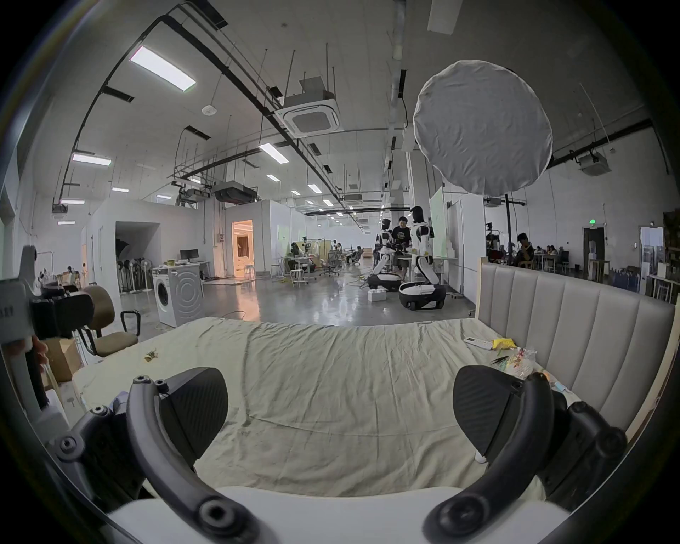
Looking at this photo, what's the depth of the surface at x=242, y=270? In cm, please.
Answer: 725.8 centimeters
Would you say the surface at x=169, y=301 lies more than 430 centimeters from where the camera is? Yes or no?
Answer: No
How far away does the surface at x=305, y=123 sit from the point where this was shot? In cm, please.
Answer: 291.6 centimeters
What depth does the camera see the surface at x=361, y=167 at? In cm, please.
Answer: 766.7 centimeters
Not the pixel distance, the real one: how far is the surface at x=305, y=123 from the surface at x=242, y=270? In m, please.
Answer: 5.971 meters
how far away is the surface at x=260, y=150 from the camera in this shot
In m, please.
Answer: 4.366 meters
